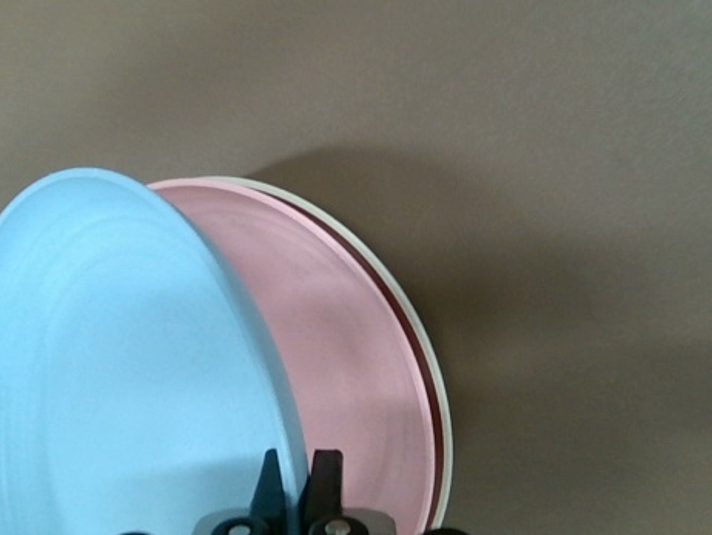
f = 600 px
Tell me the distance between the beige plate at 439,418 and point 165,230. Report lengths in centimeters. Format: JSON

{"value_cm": 11.6}

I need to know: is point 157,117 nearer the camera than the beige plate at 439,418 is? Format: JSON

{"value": false}

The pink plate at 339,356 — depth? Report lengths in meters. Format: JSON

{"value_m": 0.236}

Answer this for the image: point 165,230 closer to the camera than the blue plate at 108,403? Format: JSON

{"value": true}

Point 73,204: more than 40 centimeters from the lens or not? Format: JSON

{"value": false}

